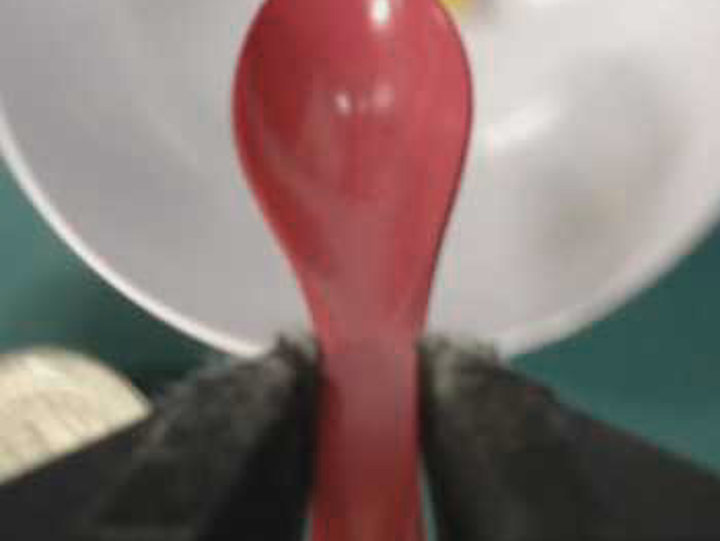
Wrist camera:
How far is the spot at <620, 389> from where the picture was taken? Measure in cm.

28.2

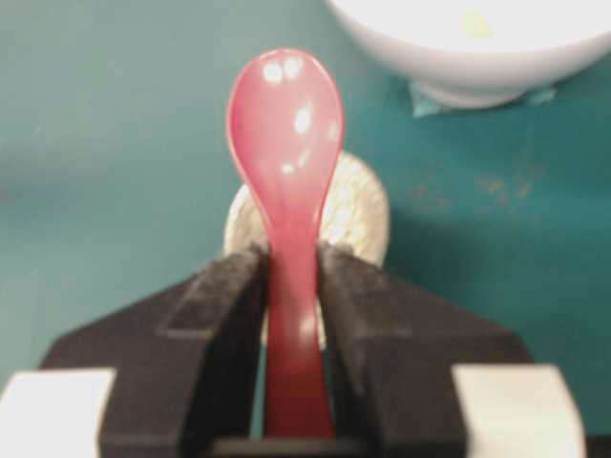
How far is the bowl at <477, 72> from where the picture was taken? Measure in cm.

23.6

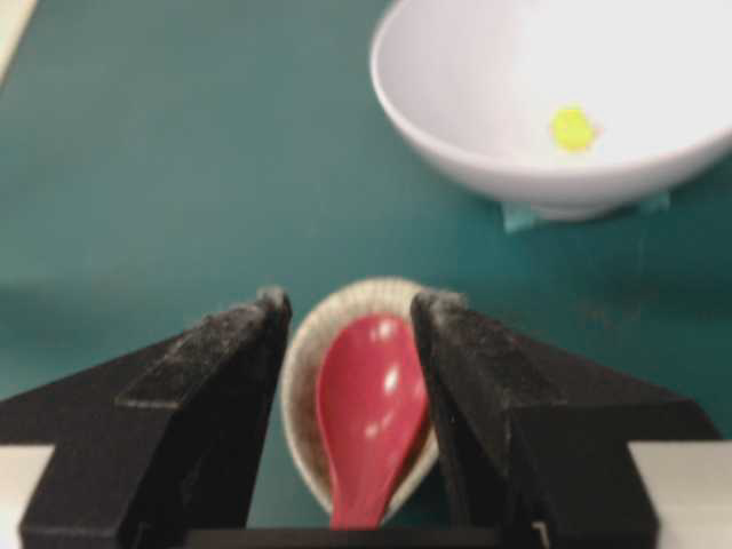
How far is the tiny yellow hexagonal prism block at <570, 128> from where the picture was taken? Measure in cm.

31.0

